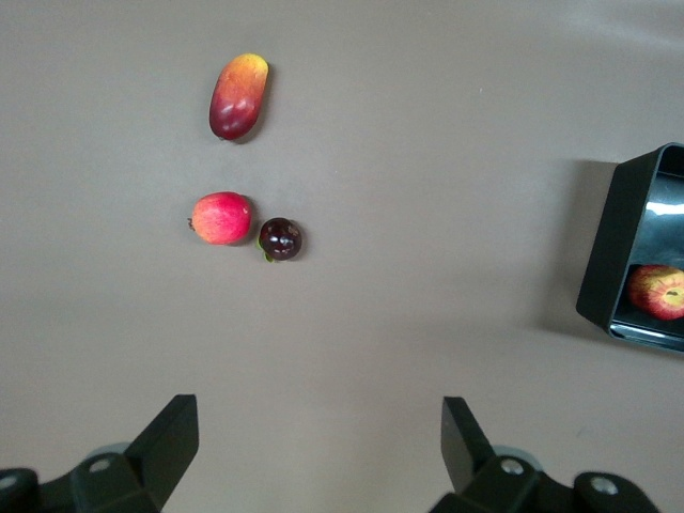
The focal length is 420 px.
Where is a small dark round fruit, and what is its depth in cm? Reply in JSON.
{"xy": [279, 235], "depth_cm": 56.8}
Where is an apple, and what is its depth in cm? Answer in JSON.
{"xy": [654, 285], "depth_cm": 53.2}
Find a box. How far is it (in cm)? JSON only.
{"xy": [627, 245], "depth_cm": 50.4}
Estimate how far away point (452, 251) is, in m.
0.606
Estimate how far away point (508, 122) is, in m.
0.582
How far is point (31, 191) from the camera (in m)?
0.635
